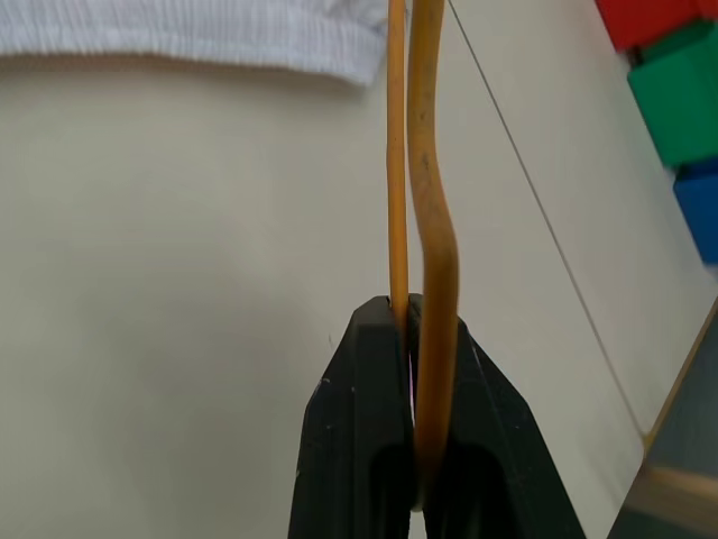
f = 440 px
Check which of the spot at (605, 367) and the spot at (482, 45) is farther from the camera. the spot at (605, 367)
Q: distance between the spot at (323, 18) and the spot at (482, 45)? 15.9 cm
Please report the distance between the lens and the spot at (53, 20). 14.2 cm
What is the distance between the camera and the spot at (323, 18)? 19.2 cm
